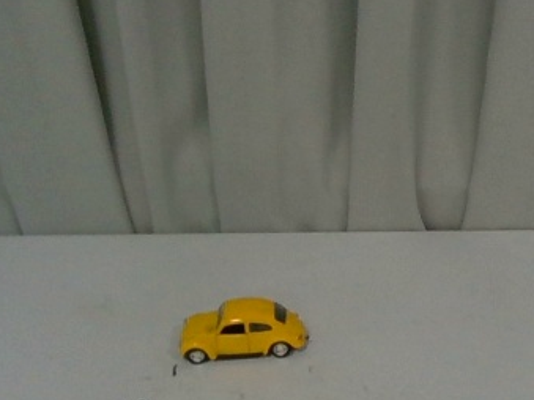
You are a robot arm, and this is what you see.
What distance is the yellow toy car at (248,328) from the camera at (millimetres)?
That's 485 millimetres.
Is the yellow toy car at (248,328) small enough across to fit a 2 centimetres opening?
no
